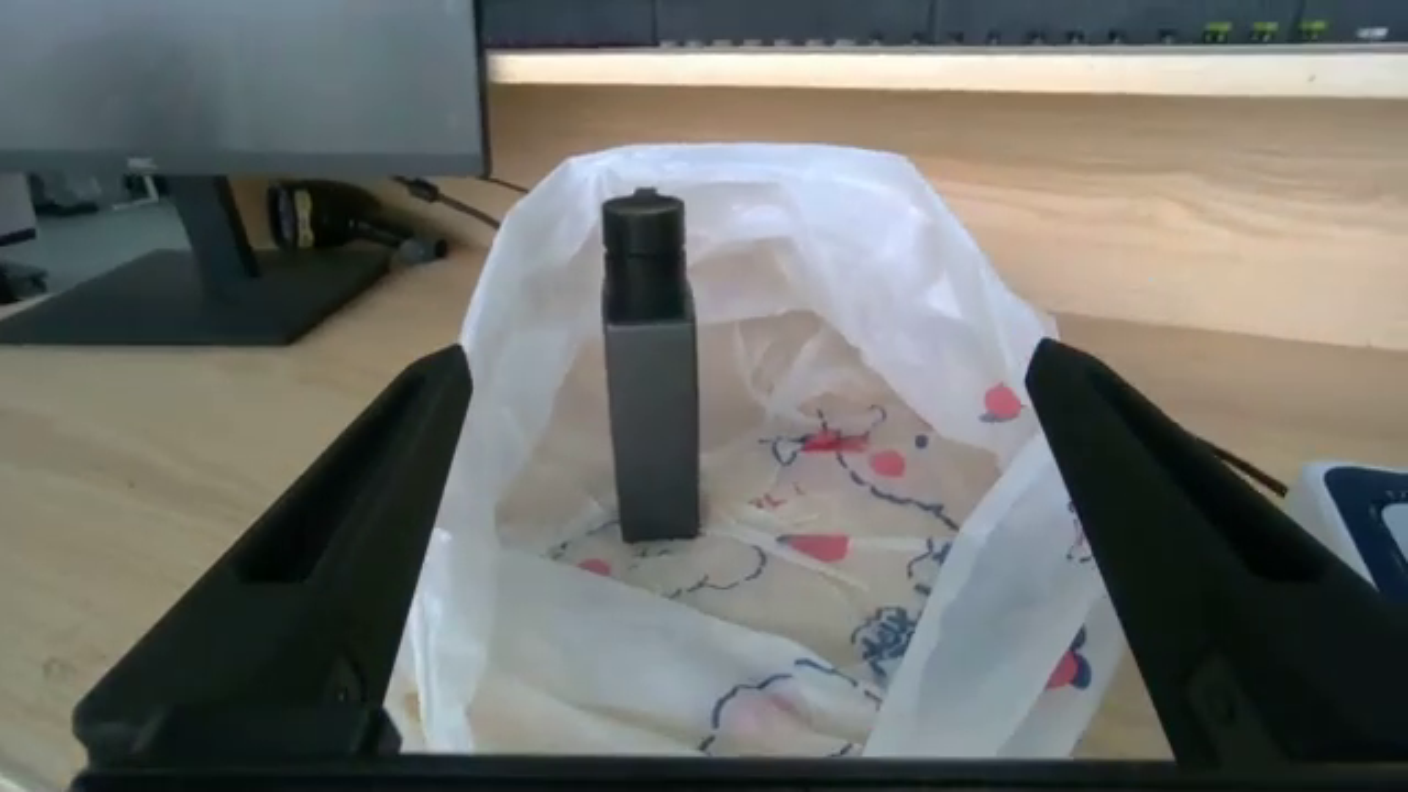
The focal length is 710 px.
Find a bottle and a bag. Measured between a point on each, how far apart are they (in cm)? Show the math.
Bottle: at (652, 377), depth ~ 26.7 cm
Bag: at (966, 397), depth ~ 32.9 cm
Offset in the image plane ~ 14.2 cm
Depth offset = 32.9 - 26.7 = 6.2 cm
Straight-line distance = sqrt(offset in the image plane**2 + depth offset**2) = sqrt(14.2**2 + 6.2**2) = 15.5 cm
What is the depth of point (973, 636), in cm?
21.0
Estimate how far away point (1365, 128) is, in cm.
40.5
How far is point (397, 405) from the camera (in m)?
0.100
